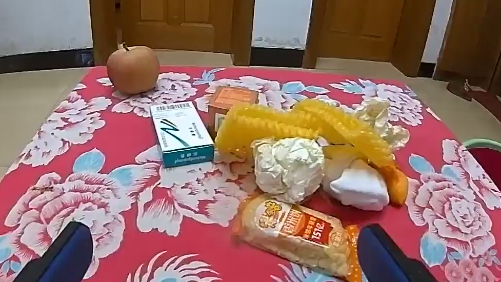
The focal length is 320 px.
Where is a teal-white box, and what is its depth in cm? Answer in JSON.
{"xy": [183, 138], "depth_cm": 29.6}
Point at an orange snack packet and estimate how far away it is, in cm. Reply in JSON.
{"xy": [297, 233], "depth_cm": 20.7}
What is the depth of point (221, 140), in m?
0.270
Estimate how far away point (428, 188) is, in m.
0.280
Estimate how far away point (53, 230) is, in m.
0.213
